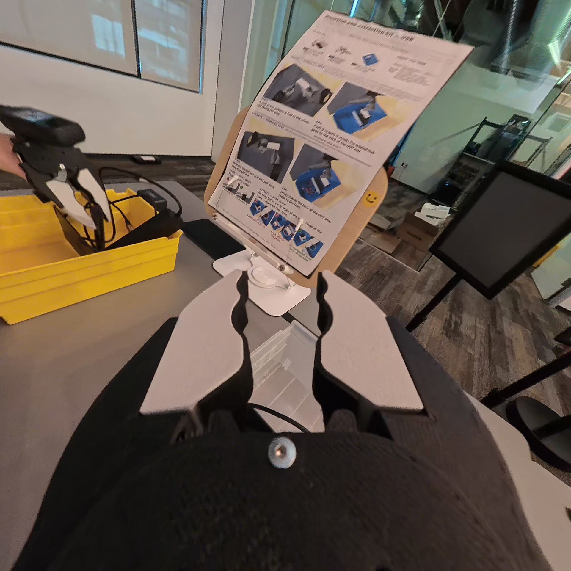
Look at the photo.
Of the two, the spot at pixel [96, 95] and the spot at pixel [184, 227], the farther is the spot at pixel [96, 95].
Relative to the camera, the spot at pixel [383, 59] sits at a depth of 0.4 metres.
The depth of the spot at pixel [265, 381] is 0.4 metres.
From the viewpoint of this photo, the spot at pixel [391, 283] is 2.3 metres away.
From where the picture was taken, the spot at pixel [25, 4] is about 1.7 metres away.
